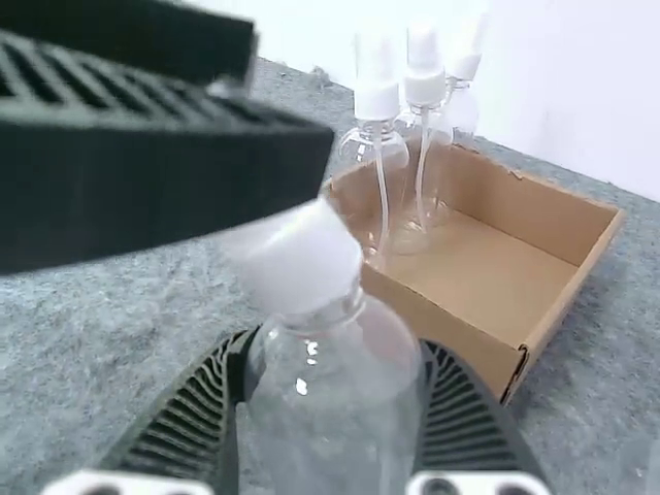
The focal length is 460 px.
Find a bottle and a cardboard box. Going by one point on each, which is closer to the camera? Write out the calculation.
Bottle: pixel (335, 376), depth ~ 10.9 cm
Cardboard box: pixel (491, 291), depth ~ 29.9 cm
Depths: 10.9 < 29.9
Closer: bottle
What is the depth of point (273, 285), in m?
0.094
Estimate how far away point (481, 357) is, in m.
0.209
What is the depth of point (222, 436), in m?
0.093
